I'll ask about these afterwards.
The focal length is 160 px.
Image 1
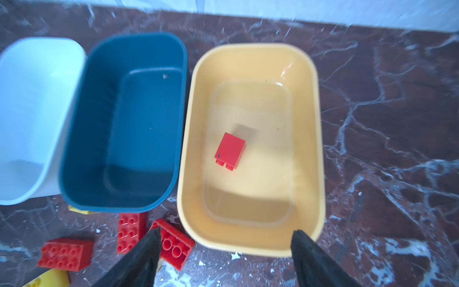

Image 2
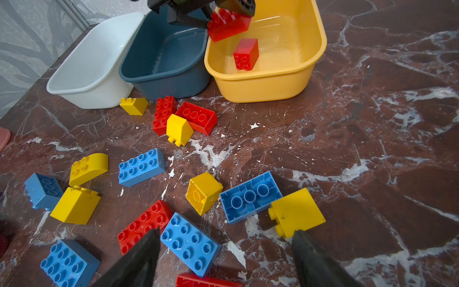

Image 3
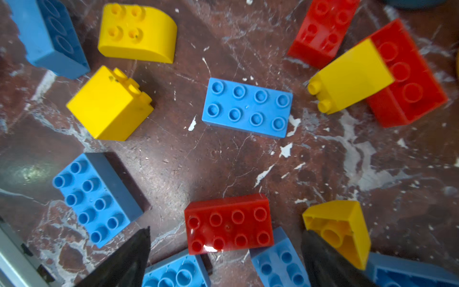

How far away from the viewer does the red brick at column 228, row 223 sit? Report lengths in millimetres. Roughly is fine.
120 mm

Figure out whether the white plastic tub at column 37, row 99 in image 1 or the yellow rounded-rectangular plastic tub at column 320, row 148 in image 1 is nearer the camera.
the yellow rounded-rectangular plastic tub

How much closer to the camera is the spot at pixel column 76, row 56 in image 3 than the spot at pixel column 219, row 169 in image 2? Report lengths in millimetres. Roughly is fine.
92 mm

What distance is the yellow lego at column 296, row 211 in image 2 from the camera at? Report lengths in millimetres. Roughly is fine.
156 mm

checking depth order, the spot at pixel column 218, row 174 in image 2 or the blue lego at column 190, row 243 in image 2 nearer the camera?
the blue lego at column 190, row 243 in image 2

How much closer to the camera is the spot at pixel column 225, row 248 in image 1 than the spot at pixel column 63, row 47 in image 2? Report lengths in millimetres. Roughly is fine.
451 mm

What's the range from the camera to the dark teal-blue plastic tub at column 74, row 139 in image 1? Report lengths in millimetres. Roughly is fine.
230 mm

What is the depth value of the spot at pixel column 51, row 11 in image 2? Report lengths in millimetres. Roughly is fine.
581 mm

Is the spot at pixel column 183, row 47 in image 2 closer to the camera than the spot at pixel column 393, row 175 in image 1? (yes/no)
no

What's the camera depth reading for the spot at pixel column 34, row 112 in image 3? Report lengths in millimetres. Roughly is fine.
150 mm

